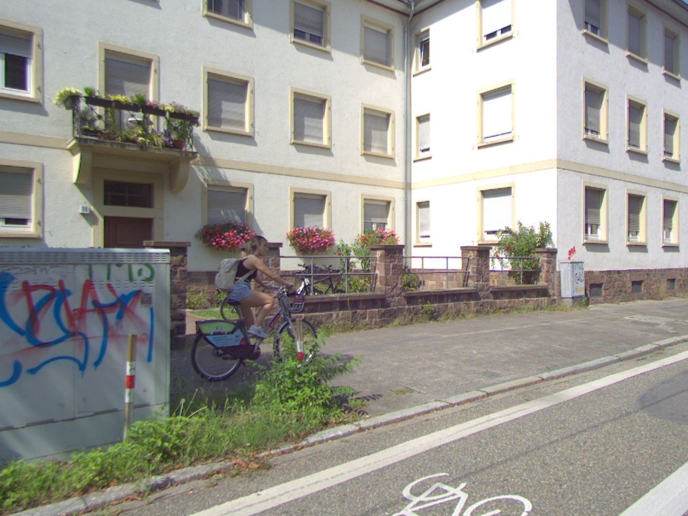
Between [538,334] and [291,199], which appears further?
[291,199]

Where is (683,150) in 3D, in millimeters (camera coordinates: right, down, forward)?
(12711, -3860, 19158)

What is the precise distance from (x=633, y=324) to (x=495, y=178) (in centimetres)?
638

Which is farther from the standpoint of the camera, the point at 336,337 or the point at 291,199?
the point at 291,199

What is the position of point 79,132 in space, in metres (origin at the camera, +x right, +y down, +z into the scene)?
(-5.95, -2.73, 12.35)

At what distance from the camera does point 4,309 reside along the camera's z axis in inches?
151

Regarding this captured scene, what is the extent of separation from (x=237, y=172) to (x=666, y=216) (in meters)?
15.0

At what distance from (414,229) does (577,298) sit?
657cm

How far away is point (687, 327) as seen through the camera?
1115 centimetres

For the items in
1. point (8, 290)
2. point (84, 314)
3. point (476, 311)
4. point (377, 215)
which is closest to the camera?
point (8, 290)

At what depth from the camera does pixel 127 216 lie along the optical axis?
538 inches

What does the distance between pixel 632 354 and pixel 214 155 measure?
11.4 metres

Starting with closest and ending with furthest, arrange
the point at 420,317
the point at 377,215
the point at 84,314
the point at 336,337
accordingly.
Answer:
the point at 84,314
the point at 336,337
the point at 420,317
the point at 377,215

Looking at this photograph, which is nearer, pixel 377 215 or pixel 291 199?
pixel 291 199

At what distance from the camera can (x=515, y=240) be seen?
1543 cm

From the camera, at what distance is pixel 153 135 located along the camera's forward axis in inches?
520

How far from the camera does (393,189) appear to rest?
18781 millimetres

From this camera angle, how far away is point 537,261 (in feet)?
46.5

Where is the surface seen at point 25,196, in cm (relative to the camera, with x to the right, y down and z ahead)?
(-723, -134, 1258)

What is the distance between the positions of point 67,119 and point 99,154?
0.99 m

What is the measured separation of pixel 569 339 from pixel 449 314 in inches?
117

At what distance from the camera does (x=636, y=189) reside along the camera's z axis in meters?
17.1

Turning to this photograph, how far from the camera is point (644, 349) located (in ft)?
29.1
